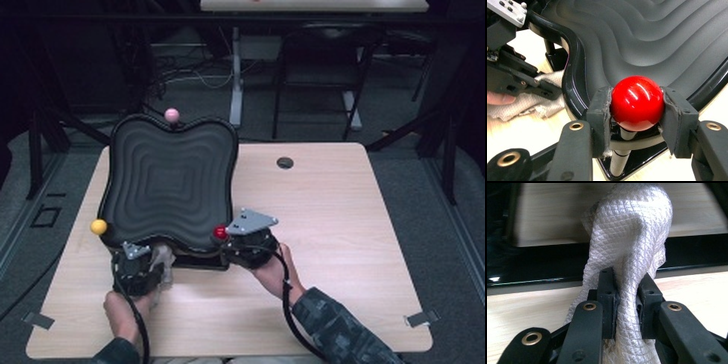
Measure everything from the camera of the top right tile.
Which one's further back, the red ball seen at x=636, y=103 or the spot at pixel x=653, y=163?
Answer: the spot at pixel x=653, y=163
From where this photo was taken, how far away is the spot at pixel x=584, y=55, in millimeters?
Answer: 184 millimeters
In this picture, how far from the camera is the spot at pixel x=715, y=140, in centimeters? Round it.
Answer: 6 centimeters
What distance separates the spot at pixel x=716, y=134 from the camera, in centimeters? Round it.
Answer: 6 centimeters
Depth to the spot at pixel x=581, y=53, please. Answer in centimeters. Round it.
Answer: 18 centimeters
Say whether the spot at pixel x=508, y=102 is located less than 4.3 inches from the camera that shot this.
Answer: no
